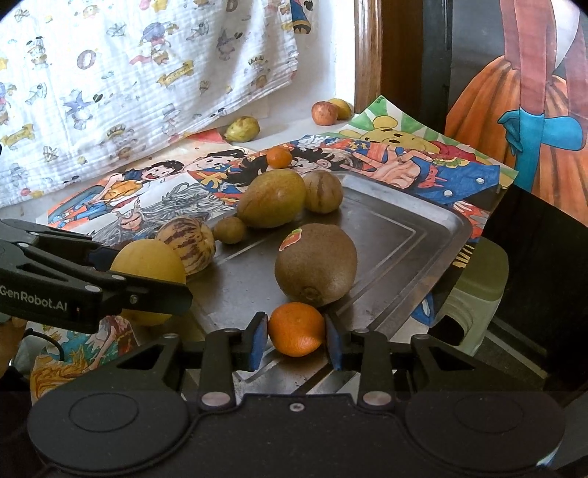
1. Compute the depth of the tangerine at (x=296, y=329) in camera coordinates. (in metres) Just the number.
0.136
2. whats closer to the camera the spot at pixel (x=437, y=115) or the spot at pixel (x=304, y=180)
spot at pixel (x=304, y=180)
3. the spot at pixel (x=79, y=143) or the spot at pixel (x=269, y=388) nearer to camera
spot at pixel (x=269, y=388)
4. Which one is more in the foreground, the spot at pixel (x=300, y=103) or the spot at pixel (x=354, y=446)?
spot at pixel (x=354, y=446)
